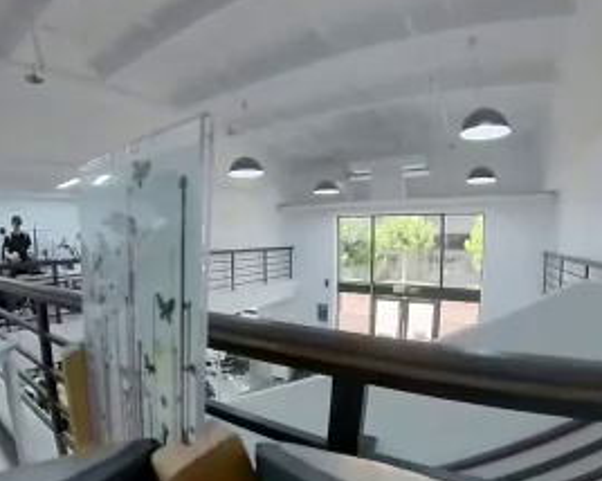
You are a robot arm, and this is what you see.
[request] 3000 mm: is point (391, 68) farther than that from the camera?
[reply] yep
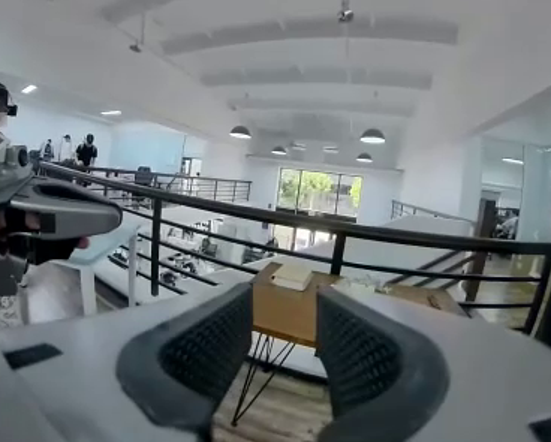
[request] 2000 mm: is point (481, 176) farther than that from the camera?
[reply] yep
